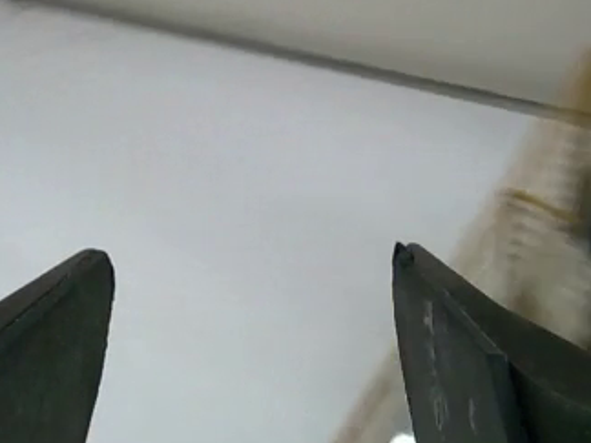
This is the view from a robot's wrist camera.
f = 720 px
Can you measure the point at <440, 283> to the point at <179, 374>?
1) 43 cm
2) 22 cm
1) 43 cm
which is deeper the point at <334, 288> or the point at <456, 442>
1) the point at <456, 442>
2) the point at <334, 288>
2) the point at <334, 288>
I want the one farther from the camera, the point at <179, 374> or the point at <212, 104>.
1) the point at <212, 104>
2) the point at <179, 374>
1) the point at <212, 104>
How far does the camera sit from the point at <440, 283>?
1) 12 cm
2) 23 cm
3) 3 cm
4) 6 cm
1) 12 cm
